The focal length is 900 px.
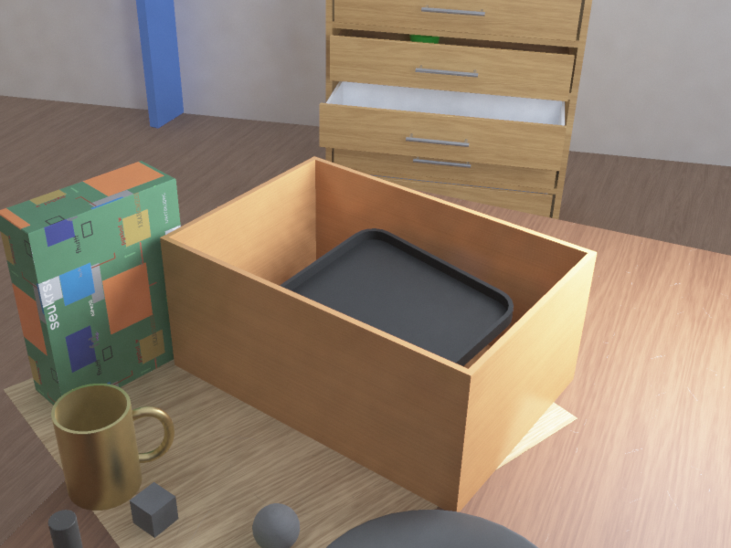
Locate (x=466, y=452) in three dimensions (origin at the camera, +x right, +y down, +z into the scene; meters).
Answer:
(0.092, 0.163, 0.823)

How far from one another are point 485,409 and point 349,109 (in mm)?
1610

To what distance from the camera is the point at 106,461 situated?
2.712ft

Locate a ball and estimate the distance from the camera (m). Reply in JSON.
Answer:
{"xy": [276, 526], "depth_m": 0.794}

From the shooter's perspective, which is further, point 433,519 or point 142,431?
point 142,431

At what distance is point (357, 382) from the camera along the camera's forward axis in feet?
2.825

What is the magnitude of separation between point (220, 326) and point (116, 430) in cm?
17.8

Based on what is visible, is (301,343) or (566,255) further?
(566,255)

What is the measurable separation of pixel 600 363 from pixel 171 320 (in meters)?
0.501

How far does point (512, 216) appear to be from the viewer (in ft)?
4.487

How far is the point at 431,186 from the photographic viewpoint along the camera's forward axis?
2602 mm

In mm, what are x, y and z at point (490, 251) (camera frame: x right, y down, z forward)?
(141, -25, 1023)

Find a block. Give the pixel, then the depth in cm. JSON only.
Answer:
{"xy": [153, 510], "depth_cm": 81.8}

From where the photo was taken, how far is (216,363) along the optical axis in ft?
3.253

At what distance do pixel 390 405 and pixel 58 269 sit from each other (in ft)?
1.152

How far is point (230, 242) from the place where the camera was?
1043mm

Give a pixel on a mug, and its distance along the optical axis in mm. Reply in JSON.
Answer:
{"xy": [104, 451], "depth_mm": 820}

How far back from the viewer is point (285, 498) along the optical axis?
873 mm

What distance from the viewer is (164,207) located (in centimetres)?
95.4

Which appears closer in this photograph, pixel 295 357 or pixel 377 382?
pixel 377 382

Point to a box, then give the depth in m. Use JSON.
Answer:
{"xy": [93, 278], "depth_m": 0.921}
